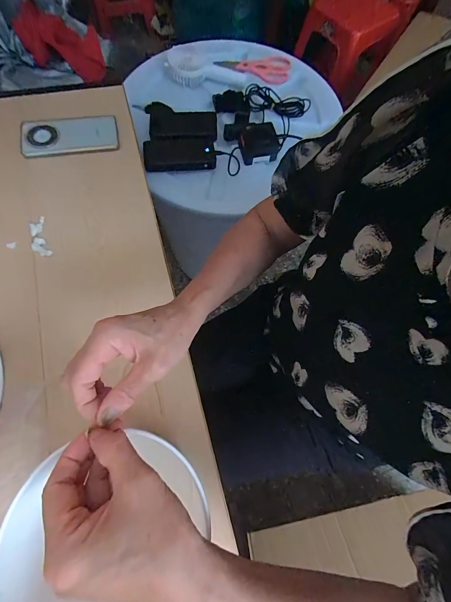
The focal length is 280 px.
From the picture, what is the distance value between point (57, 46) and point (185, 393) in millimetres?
1111

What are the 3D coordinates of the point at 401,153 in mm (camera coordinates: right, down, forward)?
(142, -118, 228)

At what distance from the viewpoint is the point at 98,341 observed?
0.230 metres

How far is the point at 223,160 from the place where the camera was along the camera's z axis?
0.653m

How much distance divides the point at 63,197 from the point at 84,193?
1.37 inches

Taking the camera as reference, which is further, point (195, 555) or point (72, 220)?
point (72, 220)

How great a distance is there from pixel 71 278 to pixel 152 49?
2.387 metres

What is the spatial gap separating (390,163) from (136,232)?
394mm

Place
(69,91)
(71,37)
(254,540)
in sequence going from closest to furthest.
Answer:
(69,91) < (254,540) < (71,37)

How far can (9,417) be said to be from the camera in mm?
355

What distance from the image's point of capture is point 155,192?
59.4 cm

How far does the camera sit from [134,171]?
527mm

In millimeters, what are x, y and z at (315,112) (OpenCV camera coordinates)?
(225, -473, 709)

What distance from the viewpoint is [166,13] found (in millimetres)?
1791

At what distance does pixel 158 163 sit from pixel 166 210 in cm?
12.4

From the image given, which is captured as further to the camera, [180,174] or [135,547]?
[180,174]

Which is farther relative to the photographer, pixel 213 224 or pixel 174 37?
pixel 174 37

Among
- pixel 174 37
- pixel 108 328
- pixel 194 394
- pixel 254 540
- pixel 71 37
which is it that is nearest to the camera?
pixel 108 328

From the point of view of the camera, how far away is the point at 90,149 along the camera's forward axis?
51.1 cm

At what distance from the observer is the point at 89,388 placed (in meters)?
0.234

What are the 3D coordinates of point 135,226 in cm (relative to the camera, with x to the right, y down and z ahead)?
(-16.0, -13.1, 50.0)

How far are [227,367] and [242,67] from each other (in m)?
0.807

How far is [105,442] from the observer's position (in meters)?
0.212
